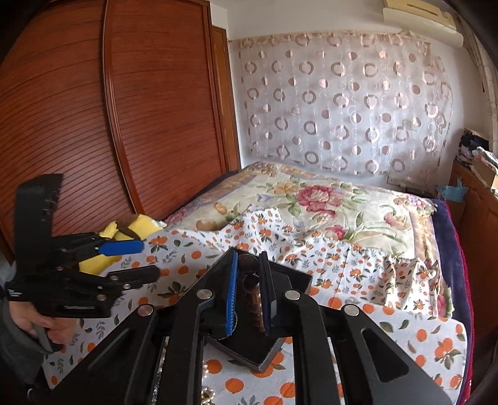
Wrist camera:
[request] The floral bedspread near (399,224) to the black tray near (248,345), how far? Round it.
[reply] 94 cm
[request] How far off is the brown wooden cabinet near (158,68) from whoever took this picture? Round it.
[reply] 72 cm
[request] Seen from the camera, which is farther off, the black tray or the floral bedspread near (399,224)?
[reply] The floral bedspread
